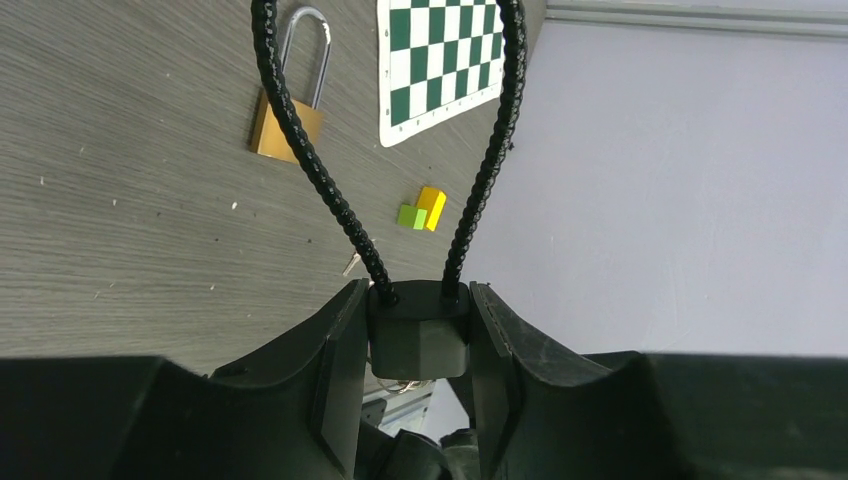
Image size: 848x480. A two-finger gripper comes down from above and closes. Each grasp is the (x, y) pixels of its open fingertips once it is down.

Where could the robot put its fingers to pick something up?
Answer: [[409, 233], [420, 192]]

